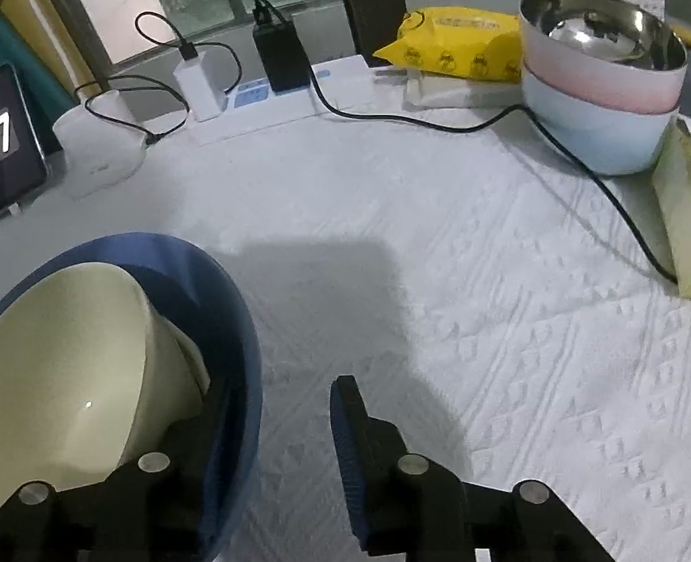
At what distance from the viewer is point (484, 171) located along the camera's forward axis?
0.867ft

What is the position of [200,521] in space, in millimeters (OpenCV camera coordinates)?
(-26, 46, 64)

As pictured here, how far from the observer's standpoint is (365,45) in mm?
460

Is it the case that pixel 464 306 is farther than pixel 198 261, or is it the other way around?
pixel 464 306

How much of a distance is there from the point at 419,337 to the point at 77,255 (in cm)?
16.7

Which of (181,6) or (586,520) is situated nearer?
(586,520)

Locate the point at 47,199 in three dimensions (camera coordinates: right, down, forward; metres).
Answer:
(-0.339, -0.097, 0.369)

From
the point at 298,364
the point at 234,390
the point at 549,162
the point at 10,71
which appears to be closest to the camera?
the point at 234,390

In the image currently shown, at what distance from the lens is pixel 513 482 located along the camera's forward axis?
14.3 centimetres

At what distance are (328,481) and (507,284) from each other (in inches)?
5.20

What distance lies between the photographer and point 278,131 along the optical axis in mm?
349

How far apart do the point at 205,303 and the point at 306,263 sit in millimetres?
103

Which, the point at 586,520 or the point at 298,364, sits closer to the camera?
the point at 586,520

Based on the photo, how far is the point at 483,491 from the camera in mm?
78

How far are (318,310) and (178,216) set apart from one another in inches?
6.08

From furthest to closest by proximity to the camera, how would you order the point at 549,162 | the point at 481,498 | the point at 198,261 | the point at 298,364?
the point at 549,162 → the point at 298,364 → the point at 198,261 → the point at 481,498

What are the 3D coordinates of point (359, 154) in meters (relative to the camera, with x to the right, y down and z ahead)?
(0.012, -0.096, 0.302)

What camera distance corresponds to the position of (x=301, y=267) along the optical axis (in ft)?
0.782

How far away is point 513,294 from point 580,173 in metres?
0.122

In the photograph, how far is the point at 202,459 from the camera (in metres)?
0.076

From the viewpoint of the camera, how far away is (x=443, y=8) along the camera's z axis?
0.314 metres

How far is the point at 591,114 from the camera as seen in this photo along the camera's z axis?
0.188 metres

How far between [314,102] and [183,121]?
0.155 m
